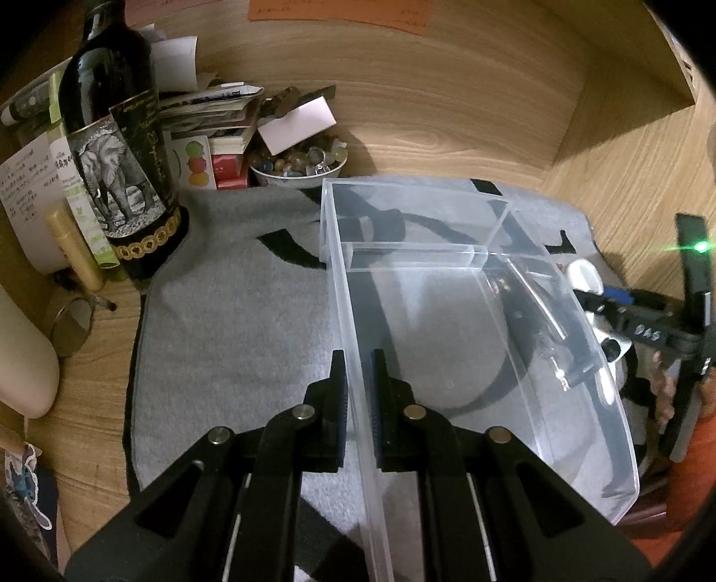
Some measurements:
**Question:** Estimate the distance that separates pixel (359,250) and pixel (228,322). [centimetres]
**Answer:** Estimated: 12 centimetres.

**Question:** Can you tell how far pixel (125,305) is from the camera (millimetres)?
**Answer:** Its depth is about 178 millimetres.

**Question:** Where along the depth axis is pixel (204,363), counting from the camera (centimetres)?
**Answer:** Depth: 16 centimetres.

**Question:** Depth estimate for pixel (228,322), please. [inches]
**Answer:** It's 7 inches away.

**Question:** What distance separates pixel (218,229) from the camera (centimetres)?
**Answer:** I'd say 22 centimetres.

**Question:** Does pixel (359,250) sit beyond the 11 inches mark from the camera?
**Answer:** no

